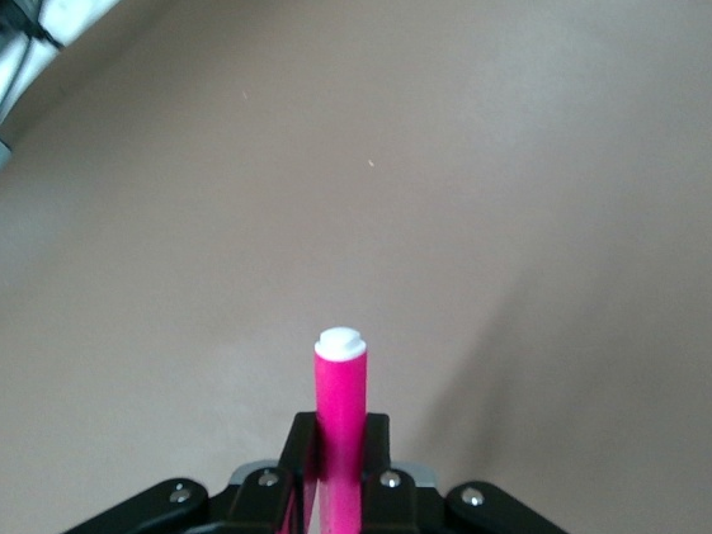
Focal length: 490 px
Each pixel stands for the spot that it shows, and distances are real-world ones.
What is the direct line distance between pixel (x=43, y=189) and pixel (x=323, y=324)? No need to be exact. Tell me briefly.
=> Pixel (x=43, y=189) and pixel (x=323, y=324) sit about 274mm from each other.
What distance is pixel (x=140, y=102) from the camera at? No need to be exact. Tell me briefly.
=> The z-distance from the camera to pixel (x=140, y=102) is 447mm.
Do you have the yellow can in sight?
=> No.
Point to the magenta pen.
=> (x=339, y=396)
